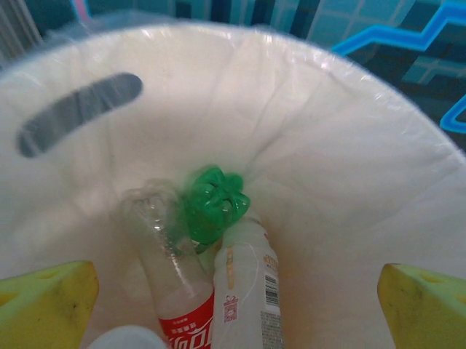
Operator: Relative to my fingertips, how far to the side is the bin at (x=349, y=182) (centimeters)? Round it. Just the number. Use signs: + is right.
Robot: 8
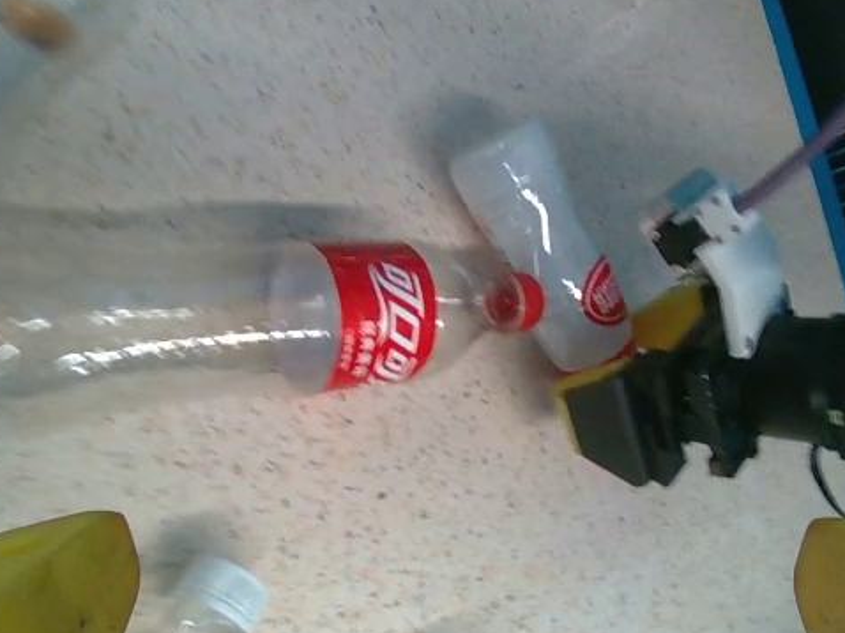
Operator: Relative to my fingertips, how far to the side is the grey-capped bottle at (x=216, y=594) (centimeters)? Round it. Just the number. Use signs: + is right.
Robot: -8
